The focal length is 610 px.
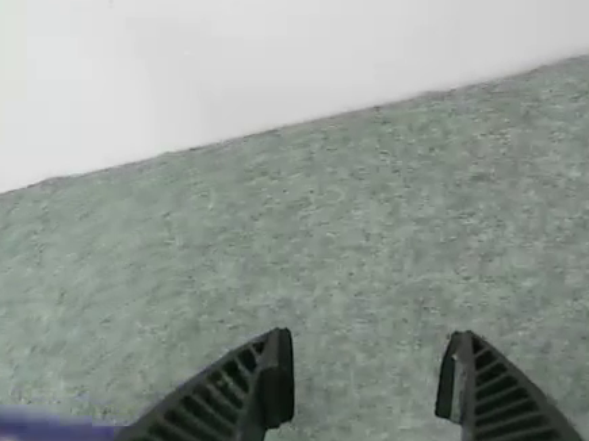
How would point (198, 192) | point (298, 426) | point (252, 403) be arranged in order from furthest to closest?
1. point (198, 192)
2. point (298, 426)
3. point (252, 403)

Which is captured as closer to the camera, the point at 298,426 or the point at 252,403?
the point at 252,403

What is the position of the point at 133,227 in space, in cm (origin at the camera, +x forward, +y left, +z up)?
(45.8, 11.7, -0.6)

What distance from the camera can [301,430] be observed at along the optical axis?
310 mm

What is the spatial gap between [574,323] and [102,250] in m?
0.32

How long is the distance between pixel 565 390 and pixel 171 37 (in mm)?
332

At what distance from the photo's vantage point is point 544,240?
332 mm

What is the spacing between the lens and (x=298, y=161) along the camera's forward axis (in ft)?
1.46

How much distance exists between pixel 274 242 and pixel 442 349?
13.8 centimetres

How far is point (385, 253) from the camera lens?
1.197ft

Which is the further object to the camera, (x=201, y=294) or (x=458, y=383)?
(x=201, y=294)

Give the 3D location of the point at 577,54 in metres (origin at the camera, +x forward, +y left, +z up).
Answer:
(0.416, -0.198, 0.116)

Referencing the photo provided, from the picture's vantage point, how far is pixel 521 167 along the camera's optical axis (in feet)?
1.22

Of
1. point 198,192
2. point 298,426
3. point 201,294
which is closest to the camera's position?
point 298,426

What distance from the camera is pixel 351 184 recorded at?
412 mm

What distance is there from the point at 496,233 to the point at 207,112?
9.46 inches

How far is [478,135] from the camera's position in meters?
0.40

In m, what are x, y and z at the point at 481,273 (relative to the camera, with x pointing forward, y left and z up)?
(0.332, -0.104, -0.030)

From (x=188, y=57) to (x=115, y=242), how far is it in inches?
5.62

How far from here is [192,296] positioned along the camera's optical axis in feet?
1.30

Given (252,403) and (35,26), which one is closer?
(252,403)

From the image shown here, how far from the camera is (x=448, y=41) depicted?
418mm

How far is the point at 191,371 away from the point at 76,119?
9.17 inches
